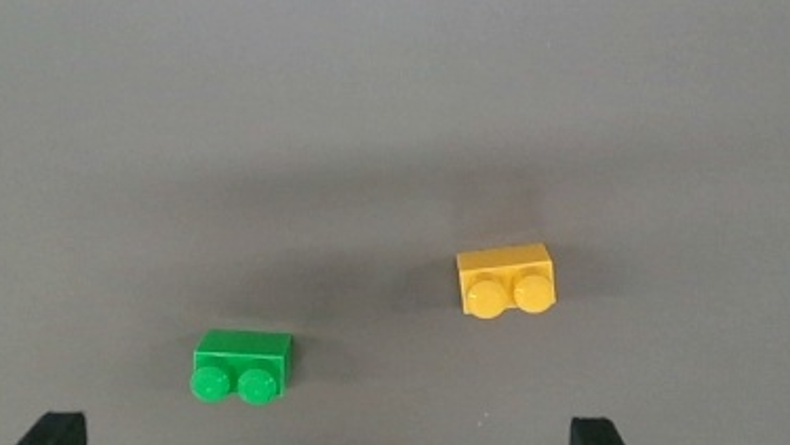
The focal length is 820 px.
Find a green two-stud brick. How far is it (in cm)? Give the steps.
Location: (243, 363)
Edges: (195, 365), (290, 369)
Apparent size = sqrt((290 - 195)^2 + (369 - 365)^2) = 95 px
Actual size: about 6.4 cm
Distance from the camera = focal length * actual size / apparent size = 820 * 6.4 / 95 = 55.2 cm
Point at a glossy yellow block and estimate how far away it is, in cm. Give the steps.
Location: (515, 275)
Edges: (460, 287), (552, 276)
Apparent size = sqrt((552 - 460)^2 + (287 - 276)^2) = 93 px
Actual size: about 6.1 cm
Distance from the camera = focal length * actual size / apparent size = 820 * 6.1 / 93 = 53.8 cm
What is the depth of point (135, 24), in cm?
55.5
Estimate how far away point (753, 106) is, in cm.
55.8
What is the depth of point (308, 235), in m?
0.580
